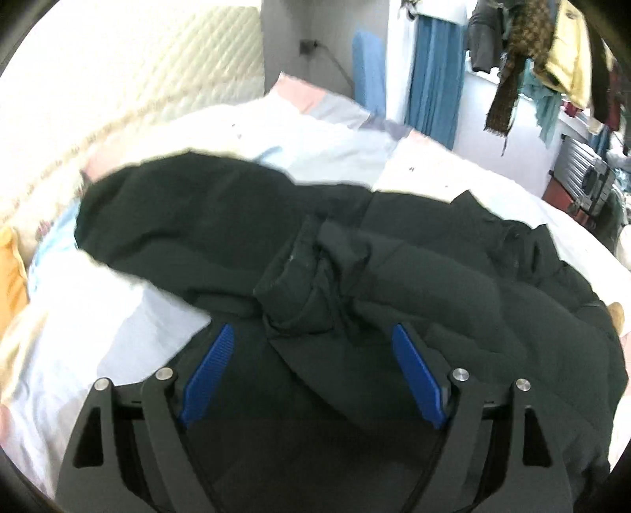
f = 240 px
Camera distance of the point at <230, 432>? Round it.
14 centimetres
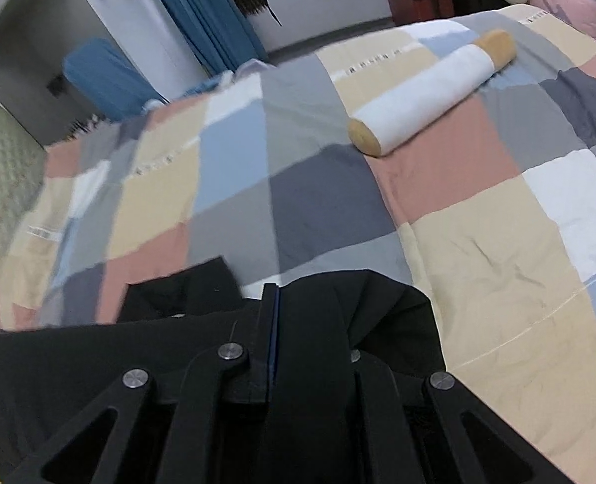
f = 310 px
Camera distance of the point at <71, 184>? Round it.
78 centimetres
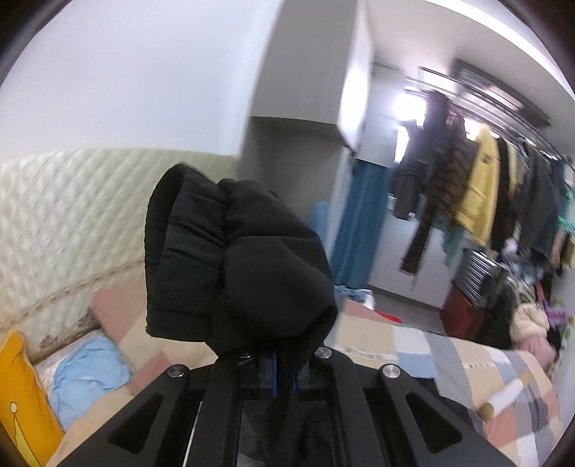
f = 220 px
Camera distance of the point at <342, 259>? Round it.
208 centimetres
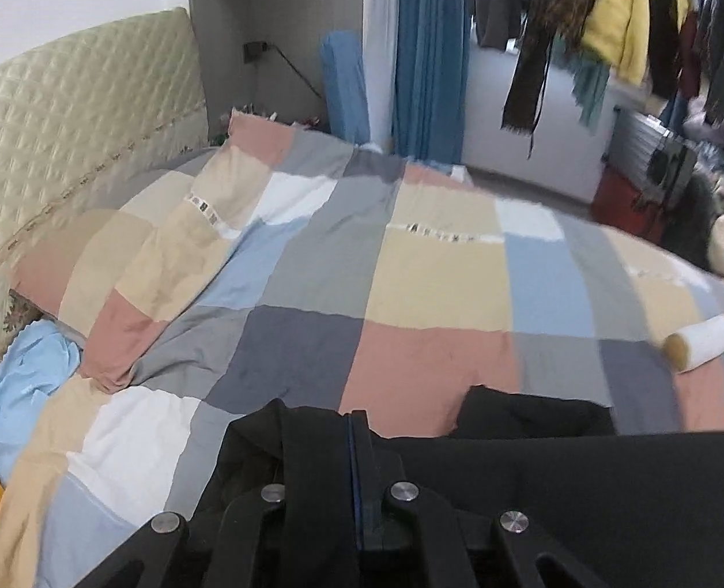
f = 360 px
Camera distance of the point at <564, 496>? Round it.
11 centimetres
